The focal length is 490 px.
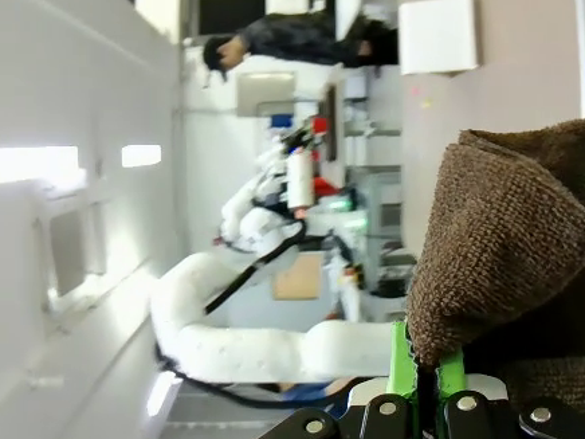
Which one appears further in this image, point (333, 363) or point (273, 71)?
point (273, 71)

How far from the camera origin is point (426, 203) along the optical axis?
0.927 m

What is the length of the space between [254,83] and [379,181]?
395.4 cm

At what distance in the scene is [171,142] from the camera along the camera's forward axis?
5733 mm

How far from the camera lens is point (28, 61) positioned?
253.2 cm

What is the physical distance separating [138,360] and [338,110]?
3.181 m

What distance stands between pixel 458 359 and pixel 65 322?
3298 mm

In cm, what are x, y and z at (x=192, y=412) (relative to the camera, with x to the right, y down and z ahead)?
(-104.6, 197.6, 470.5)

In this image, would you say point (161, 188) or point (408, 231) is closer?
point (408, 231)

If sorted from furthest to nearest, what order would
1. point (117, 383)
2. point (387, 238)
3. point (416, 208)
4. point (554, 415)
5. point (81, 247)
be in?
point (117, 383) → point (81, 247) → point (387, 238) → point (416, 208) → point (554, 415)

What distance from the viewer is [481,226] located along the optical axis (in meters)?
0.115

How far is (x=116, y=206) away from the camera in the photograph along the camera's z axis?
4016mm

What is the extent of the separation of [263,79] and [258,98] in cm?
24.5

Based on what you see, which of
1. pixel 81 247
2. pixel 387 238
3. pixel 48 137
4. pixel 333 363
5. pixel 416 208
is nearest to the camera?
pixel 333 363

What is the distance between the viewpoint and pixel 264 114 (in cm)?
601.9

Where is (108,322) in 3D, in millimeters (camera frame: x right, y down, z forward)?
(-1475, 820, 3666)

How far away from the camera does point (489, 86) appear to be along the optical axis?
1.948ft

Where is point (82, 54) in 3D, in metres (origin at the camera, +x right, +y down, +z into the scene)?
(-1.592, -1.218, 3.311)

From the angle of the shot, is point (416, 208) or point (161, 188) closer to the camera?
point (416, 208)

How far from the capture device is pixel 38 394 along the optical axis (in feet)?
8.124

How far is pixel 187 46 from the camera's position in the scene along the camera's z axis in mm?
5983

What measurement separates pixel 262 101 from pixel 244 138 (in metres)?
0.518

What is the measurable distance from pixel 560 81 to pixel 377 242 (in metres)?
1.996
